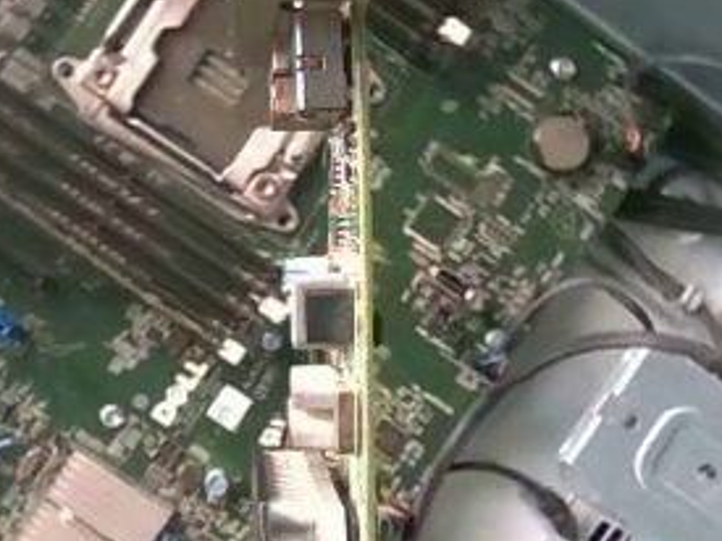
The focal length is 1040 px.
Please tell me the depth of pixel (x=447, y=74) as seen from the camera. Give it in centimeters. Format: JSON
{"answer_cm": 38.1}
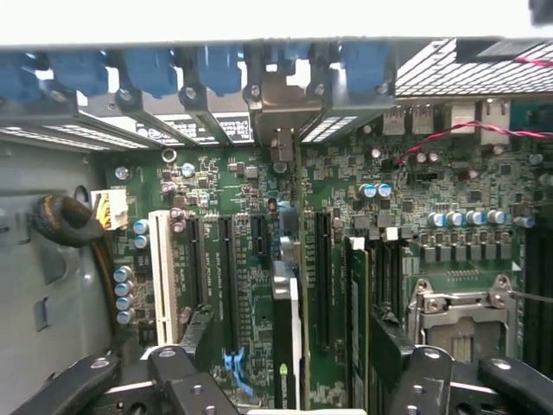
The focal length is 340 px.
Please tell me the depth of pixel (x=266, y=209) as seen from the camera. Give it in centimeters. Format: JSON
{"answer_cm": 22.0}
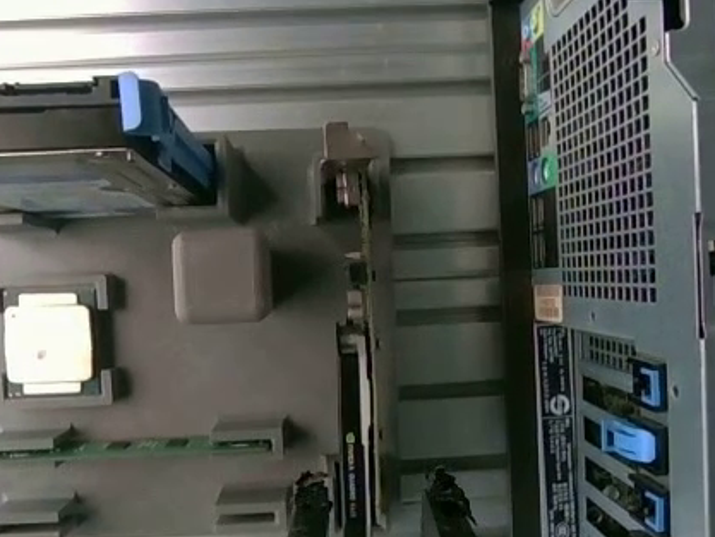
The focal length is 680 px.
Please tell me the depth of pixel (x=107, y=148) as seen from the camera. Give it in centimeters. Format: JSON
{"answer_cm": 19.7}
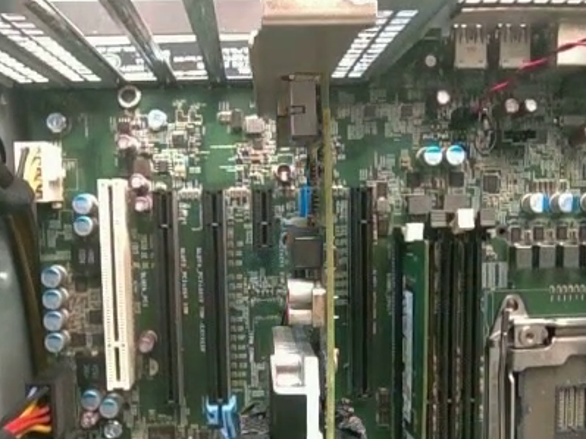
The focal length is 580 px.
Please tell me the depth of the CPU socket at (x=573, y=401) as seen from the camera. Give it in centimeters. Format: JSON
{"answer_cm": 25.6}
